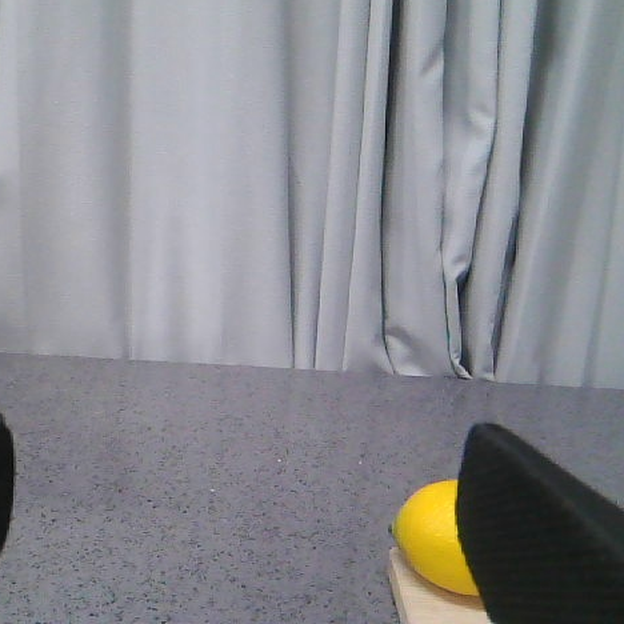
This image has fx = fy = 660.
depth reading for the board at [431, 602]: 403 millimeters.
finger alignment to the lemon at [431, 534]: Right: 117 millimeters, down: 211 millimeters.
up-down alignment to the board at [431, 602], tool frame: Down: 254 millimeters.
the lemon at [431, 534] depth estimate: 397 millimeters.
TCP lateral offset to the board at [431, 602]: Right: 118 millimeters.
